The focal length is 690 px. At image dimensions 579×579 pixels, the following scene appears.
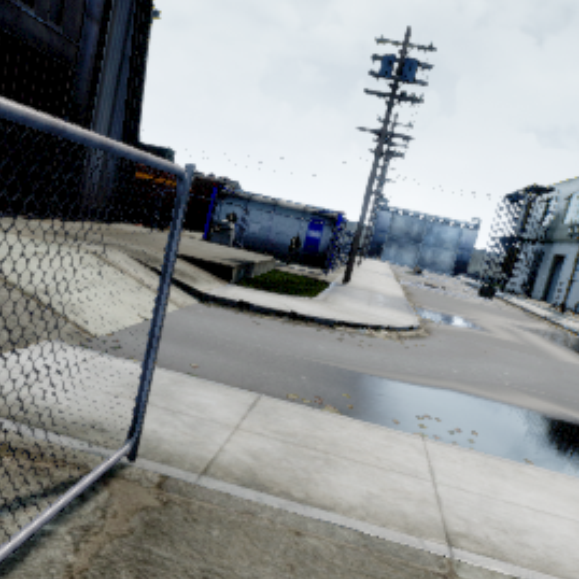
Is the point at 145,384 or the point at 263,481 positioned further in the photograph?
the point at 263,481

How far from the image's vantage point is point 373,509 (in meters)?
5.23

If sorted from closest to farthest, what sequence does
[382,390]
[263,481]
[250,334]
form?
[263,481] → [382,390] → [250,334]

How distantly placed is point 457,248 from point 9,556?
8161 centimetres

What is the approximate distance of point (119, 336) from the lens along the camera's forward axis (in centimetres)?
999

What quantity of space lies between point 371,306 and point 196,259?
576 cm

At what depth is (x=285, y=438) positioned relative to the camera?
644cm

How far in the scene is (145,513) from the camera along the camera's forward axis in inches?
167

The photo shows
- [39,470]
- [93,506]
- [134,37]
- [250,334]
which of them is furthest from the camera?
[134,37]

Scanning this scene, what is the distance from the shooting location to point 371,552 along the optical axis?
449 cm

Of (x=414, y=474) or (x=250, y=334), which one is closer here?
(x=414, y=474)

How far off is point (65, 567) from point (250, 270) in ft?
59.1

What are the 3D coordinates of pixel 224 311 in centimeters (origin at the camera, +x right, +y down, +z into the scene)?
(-146, 53, 1491)

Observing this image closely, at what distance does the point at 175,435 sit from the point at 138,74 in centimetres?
2172

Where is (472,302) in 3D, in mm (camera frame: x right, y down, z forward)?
(9857, 893, 38798)

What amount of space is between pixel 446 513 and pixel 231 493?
1.82 meters

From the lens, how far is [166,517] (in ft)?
13.9

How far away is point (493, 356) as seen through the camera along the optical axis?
58.0ft

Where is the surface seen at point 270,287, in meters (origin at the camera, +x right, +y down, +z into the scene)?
(-0.64, 0.02, 19.94)

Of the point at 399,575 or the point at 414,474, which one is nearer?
the point at 399,575

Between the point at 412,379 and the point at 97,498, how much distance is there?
8.37 meters

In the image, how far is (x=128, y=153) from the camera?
3543 millimetres

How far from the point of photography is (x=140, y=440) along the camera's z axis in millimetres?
5477
